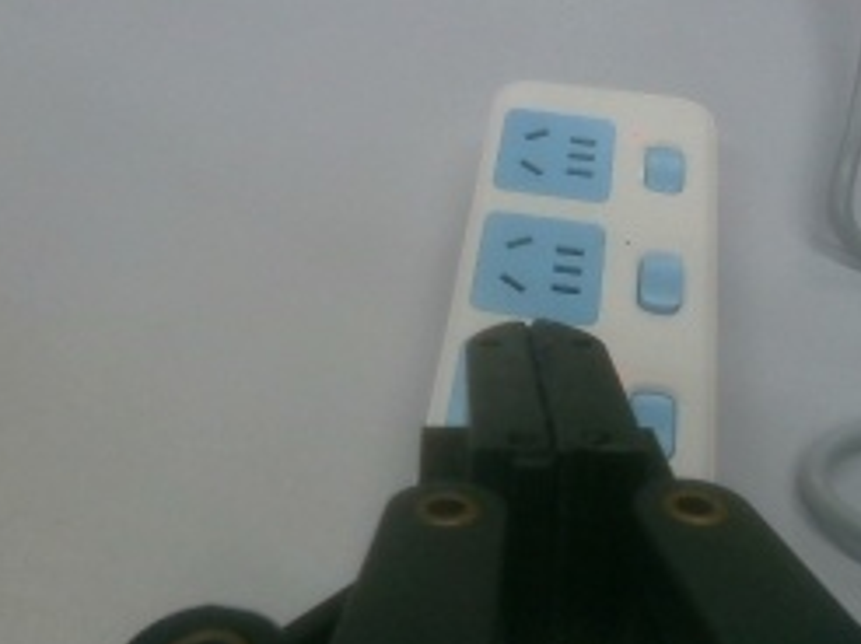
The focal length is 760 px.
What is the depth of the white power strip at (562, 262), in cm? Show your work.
Real span ≈ 6.9 cm
Opposite edges: (467, 243), (714, 294)
Span in pixels = √((714 − 467)² + (294 − 243)²) = 252 px
Distance from the camera = focal length × real span ÷ span in pixels = 760 × 6.9 ÷ 252 = 20.8 cm
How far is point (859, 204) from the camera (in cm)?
25.6
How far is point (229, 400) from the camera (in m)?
0.220
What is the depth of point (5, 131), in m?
0.271
